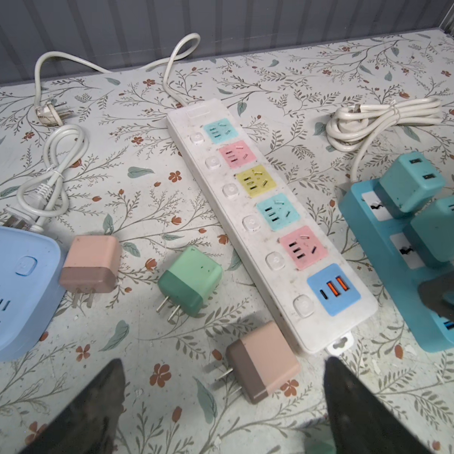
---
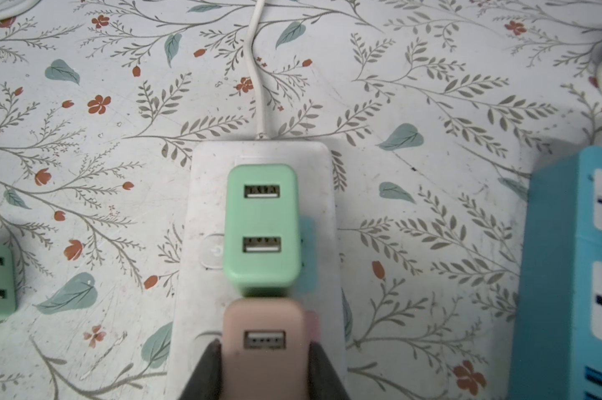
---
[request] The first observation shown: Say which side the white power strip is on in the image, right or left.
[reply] right
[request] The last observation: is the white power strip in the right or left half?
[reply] left
